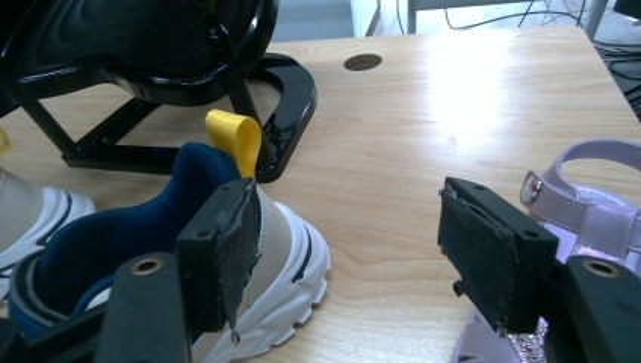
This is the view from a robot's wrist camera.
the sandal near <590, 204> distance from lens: 138 millimetres
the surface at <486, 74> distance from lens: 348 millimetres
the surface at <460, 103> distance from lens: 319 millimetres
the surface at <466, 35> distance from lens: 423 millimetres
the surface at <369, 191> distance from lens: 257 millimetres
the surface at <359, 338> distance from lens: 179 millimetres
